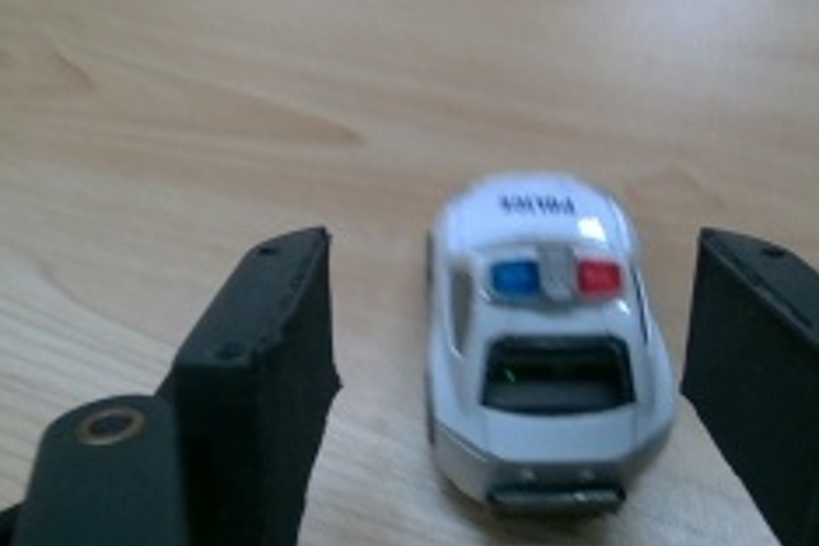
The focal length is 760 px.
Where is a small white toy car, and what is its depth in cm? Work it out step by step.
Location: (547, 358)
Edges: (428, 343), (663, 343)
Apparent size = 663 - 428 = 235 px
Real size: about 3.8 cm
Depth = focal length * real size / apparent size = 760 * 3.8 / 235 = 12.3 cm
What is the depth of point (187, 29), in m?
0.199
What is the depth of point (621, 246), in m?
0.126
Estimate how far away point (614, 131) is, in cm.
18.0
